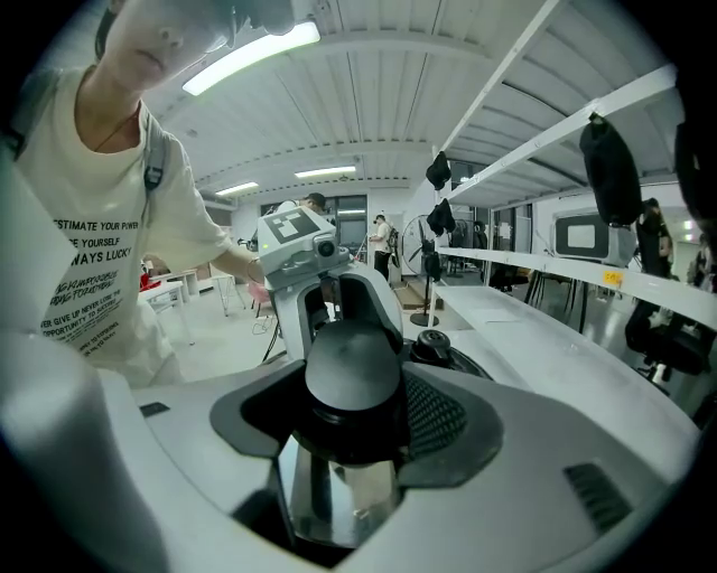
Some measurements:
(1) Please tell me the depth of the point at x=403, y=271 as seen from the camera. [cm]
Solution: The camera is 446.7 cm from the point at x=403, y=271.
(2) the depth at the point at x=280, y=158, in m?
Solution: Somewhere near 2.737 m.
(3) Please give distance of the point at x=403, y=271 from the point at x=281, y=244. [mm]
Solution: About 4526 mm.
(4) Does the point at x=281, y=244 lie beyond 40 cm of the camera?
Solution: no
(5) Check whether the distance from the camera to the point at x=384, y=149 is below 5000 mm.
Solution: yes
